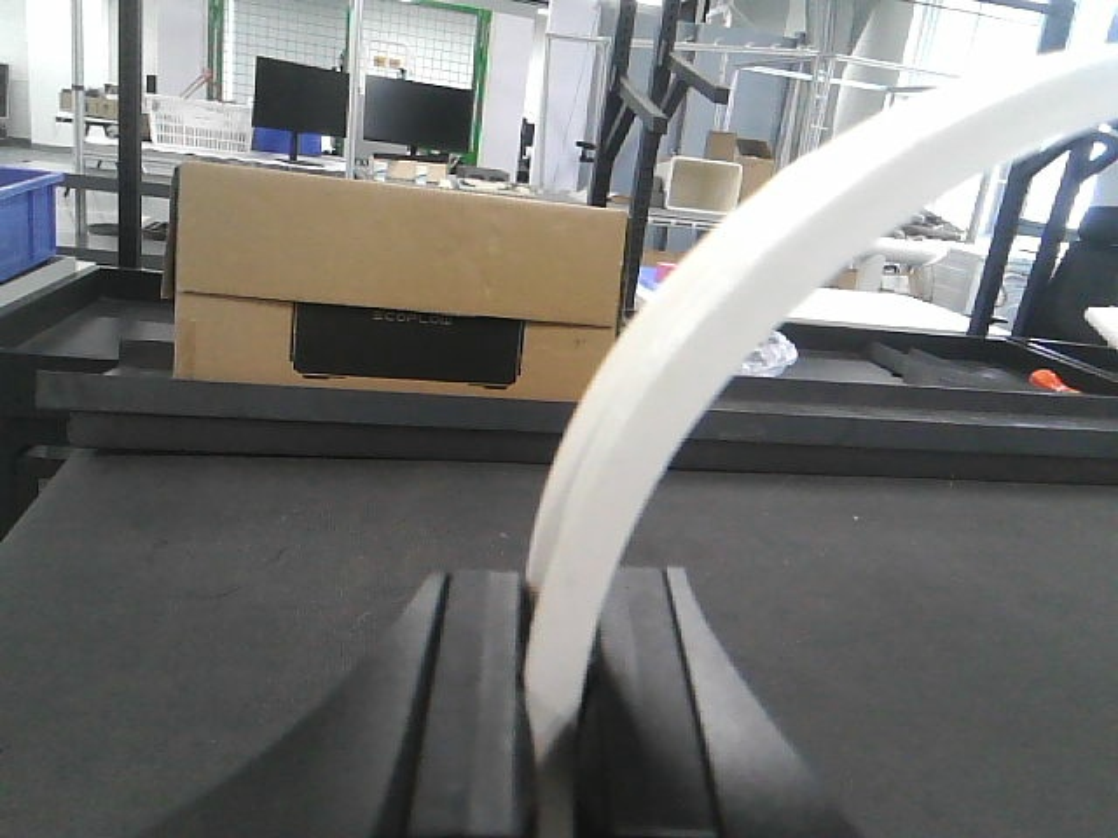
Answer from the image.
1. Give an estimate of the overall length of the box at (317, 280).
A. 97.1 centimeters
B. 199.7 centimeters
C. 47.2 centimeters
C
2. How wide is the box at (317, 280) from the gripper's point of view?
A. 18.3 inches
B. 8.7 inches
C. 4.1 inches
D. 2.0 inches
B
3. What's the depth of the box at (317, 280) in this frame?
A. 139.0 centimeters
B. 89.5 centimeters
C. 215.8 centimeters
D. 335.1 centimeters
B
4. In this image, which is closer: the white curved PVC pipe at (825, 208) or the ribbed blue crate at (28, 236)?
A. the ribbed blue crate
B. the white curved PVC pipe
B
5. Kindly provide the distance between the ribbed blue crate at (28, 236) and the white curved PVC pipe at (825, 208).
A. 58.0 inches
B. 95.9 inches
A
